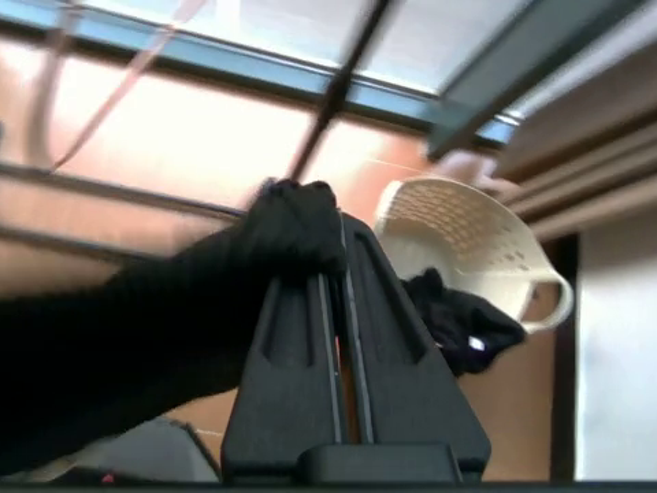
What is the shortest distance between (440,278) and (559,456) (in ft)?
2.08

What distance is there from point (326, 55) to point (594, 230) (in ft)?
3.20

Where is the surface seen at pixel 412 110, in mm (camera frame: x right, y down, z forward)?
(263, -429, 1420)

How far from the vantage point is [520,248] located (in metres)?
1.12

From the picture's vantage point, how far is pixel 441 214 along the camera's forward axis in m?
1.24

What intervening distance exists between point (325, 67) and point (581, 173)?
2.506ft

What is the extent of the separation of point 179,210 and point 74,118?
385 millimetres

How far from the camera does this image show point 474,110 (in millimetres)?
1197

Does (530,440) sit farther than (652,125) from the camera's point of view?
Yes

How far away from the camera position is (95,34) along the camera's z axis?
3.857 ft

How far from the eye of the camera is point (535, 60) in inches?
38.57

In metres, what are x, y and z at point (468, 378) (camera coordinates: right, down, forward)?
(0.422, 0.400, 1.375)

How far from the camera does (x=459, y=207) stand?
1.19 meters

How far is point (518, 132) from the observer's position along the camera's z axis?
1.34 m

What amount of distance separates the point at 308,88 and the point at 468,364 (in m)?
0.89

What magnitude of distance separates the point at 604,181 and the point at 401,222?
0.49 m

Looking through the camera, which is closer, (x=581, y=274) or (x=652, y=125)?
(x=652, y=125)

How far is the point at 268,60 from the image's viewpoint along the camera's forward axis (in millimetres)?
1314

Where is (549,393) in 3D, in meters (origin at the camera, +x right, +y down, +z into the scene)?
(0.689, 0.461, 1.434)

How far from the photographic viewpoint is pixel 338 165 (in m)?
1.36
